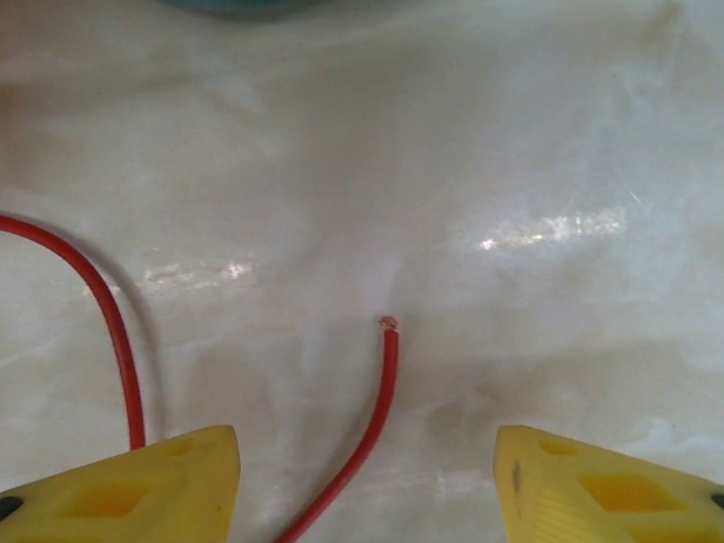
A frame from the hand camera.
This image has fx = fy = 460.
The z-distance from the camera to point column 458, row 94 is 94 mm.
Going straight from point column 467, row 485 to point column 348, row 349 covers 43 mm.
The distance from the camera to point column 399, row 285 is 100 mm.
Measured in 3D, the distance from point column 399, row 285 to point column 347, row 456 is 42 mm.
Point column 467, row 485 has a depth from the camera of 106 mm.
